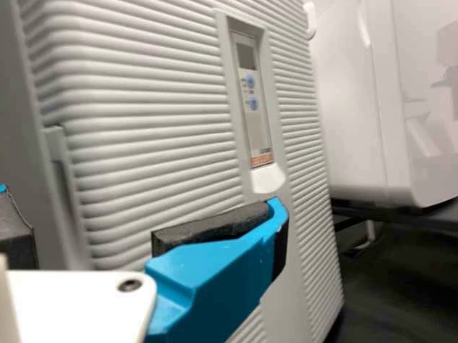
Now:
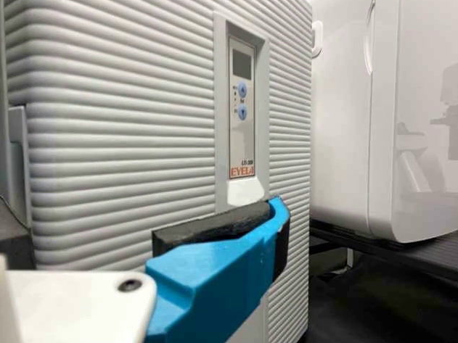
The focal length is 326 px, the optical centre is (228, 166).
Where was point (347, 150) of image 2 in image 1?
[356, 125]
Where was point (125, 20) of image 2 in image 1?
[137, 31]
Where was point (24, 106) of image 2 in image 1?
[60, 126]
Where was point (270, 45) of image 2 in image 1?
[269, 33]
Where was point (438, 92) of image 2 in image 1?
[437, 54]
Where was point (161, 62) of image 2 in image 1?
[175, 65]
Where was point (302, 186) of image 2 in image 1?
[318, 166]
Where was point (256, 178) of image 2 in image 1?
[276, 165]
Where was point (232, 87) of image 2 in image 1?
[241, 79]
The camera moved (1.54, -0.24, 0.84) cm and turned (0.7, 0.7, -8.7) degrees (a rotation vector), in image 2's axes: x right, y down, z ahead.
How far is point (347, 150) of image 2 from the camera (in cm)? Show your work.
Same point in image 1: (356, 125)
Lens distortion: small
Without the rotation = (356, 125) rotated by (-0.7, -0.7, 8.7) degrees = (356, 149)
Parallax in x = 356 - 347 = 9 px, too small to triangulate
Estimated depth ≈ 45.5 cm
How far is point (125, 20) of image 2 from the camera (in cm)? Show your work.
Same point in image 1: (137, 31)
Lens distortion: small
Without the rotation = (137, 31) rotated by (-0.7, -0.7, 8.7) degrees = (154, 23)
Parallax in x = 154 - 125 = 29 px
Pixels from centre = 154 - 228 = -74 px
Depth = (focal length * move right - pixels from centre * move ahead) / parallax = (326 * 1.54 - (-74) * 0.84) / 29 = (502.04 - (-62.16)) / 29 = 564.2 / 29 = 19.5 cm
